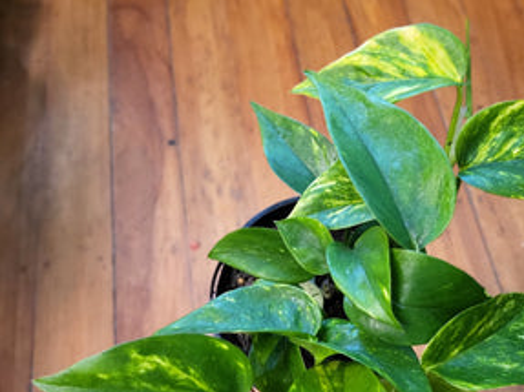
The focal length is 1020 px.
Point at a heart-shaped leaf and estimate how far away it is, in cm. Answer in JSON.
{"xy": [159, 389], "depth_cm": 53.4}
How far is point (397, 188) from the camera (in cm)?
55.4
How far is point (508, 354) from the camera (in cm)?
54.5
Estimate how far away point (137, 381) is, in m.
0.53
